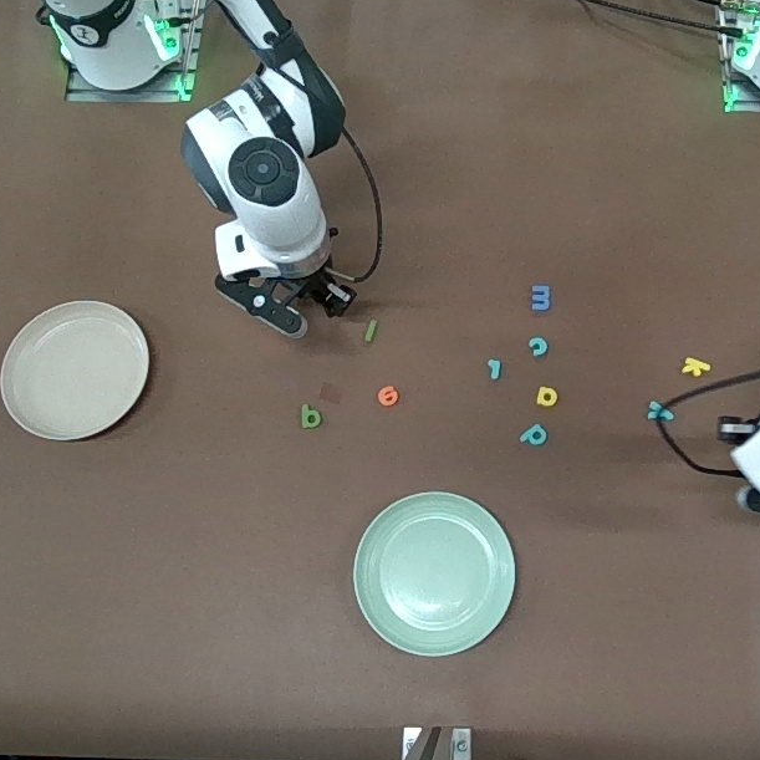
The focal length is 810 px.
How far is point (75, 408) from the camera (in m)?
1.097
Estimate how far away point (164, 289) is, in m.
1.159
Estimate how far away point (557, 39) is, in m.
1.286
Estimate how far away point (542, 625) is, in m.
1.010
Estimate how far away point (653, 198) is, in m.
1.204
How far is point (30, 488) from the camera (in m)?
1.064
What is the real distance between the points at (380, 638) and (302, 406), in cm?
32.1
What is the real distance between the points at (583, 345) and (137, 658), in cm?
70.6
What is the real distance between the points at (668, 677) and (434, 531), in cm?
33.6
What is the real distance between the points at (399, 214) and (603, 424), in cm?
42.9
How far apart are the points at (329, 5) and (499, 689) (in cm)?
106.7
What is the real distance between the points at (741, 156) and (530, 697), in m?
0.834
